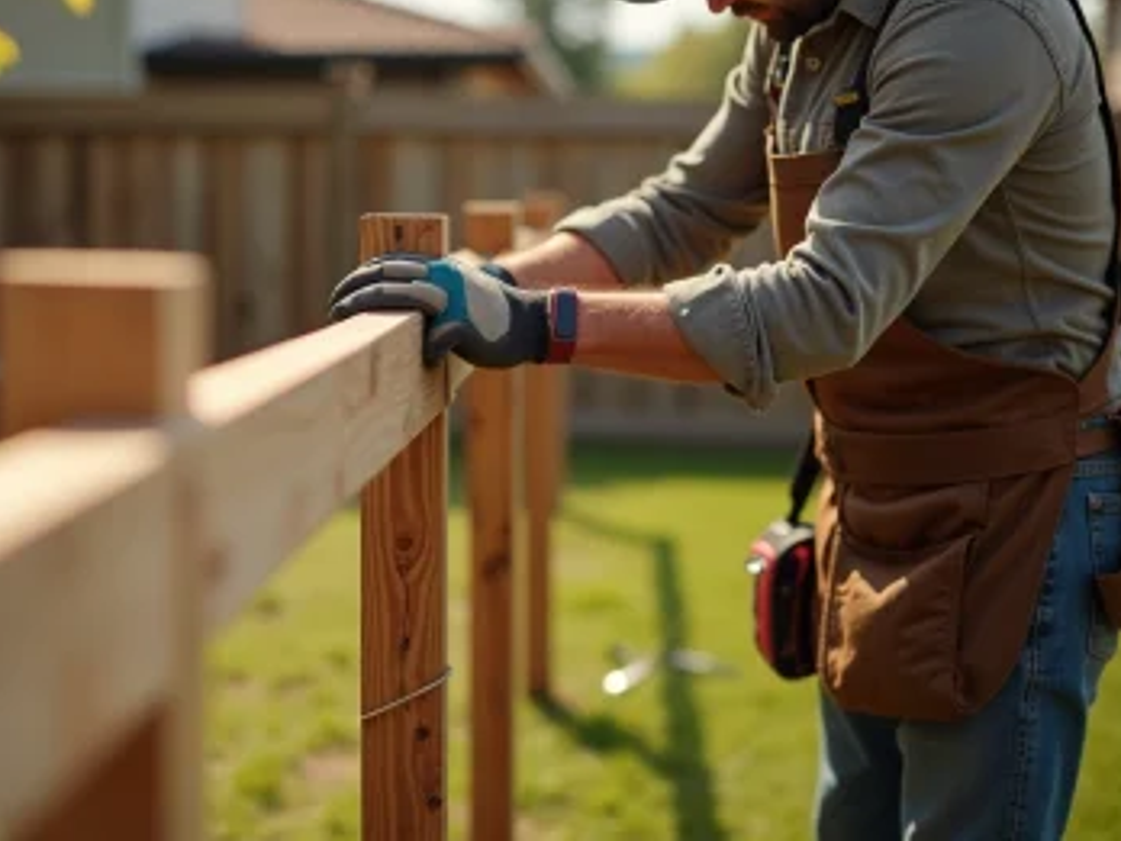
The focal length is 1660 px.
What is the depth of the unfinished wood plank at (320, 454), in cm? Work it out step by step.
Endpoints: (207, 618), (448, 384)
True size ≈ 27.3 cm
Size in pixels = √((448 - 207)² + (618 - 384)²) = 336 px
Depth = focal length × true size / size in pixels = 1660 × 27.3 / 336 = 134.9 cm
